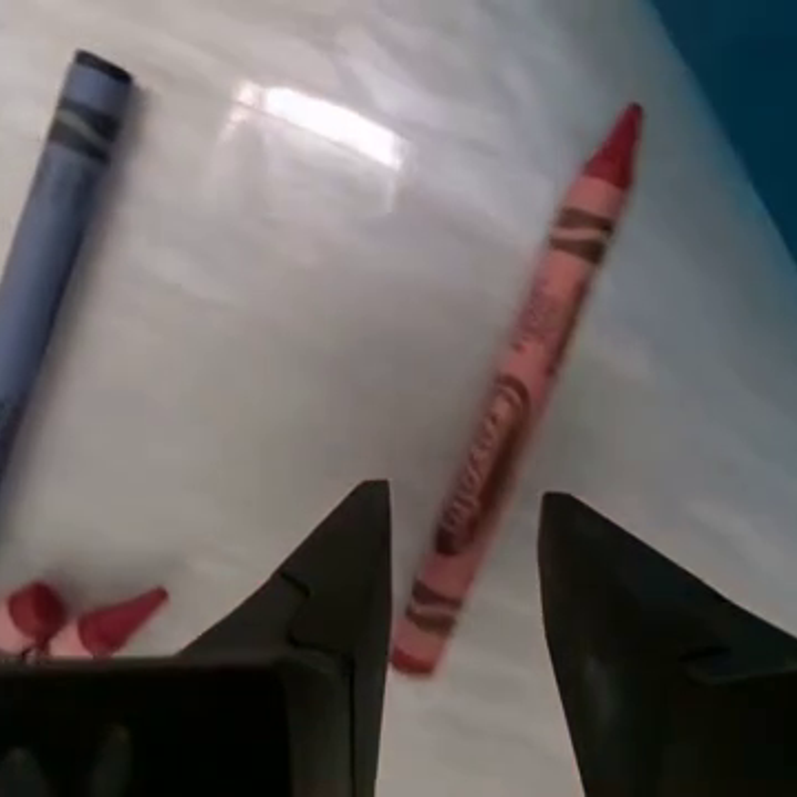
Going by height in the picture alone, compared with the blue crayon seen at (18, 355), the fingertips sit lower.
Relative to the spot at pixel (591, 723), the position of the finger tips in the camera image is higher.
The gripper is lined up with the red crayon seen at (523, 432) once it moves 8 millimeters to the right and 14 millimeters up.
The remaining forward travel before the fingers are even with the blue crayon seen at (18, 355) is 7 millimeters.
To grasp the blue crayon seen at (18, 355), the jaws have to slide left.
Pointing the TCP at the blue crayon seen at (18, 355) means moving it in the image up.
